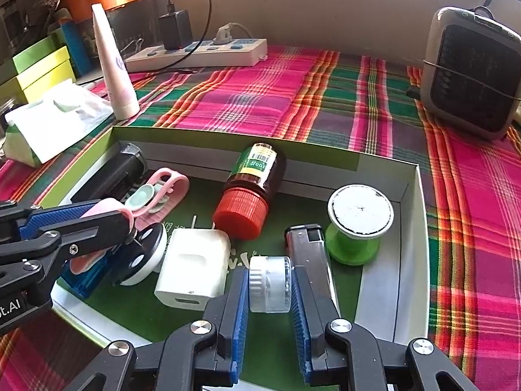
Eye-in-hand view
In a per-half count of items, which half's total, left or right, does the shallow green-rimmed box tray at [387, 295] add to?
right

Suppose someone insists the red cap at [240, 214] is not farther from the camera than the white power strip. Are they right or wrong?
right

